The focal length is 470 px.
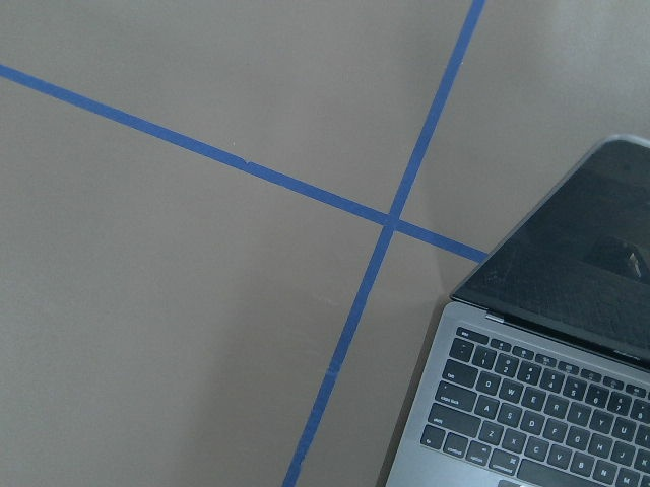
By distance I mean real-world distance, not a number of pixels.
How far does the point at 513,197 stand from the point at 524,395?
0.16 metres

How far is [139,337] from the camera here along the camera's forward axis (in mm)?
401

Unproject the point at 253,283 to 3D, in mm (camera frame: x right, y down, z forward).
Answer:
(-61, 32, 400)

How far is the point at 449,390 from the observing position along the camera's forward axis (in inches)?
15.10

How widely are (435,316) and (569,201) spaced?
6.76 inches

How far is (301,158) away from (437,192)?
11.8 centimetres

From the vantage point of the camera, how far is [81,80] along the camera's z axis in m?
0.41

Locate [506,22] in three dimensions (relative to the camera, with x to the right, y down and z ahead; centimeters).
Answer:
(15.3, -18.9, 39.8)

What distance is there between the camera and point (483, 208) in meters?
0.40

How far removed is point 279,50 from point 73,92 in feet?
0.60

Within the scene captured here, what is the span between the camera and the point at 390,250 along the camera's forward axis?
397 millimetres

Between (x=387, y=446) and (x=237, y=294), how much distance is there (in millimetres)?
179

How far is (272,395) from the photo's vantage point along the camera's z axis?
1.301 ft

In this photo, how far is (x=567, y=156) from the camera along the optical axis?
0.39 meters

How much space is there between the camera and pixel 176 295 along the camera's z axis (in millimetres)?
401

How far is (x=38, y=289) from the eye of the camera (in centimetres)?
40.5

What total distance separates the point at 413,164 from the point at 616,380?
24.2 centimetres

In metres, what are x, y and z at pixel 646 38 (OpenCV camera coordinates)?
(0.271, -0.175, 0.394)
